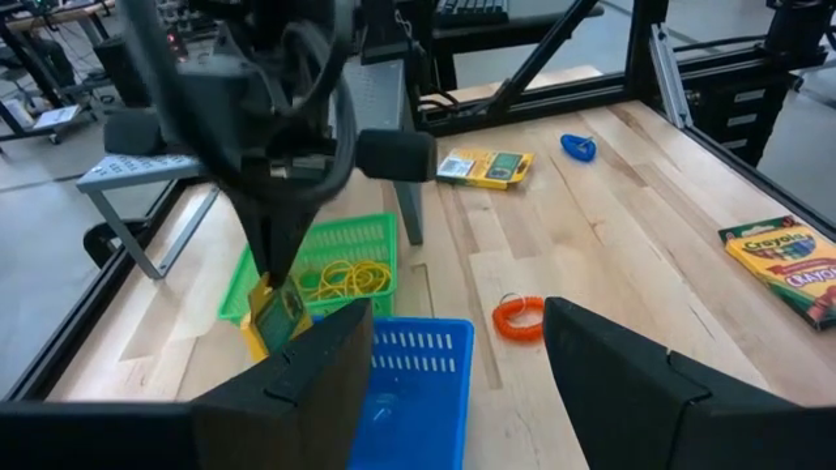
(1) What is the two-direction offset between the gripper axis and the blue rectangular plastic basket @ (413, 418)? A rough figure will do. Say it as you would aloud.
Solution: left by two centimetres; down by seventeen centimetres
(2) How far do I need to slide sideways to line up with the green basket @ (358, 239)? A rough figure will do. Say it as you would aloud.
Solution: left by eight centimetres
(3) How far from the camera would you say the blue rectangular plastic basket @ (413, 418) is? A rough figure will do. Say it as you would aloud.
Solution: thirty-one centimetres
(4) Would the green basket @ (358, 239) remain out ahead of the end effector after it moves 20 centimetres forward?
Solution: yes
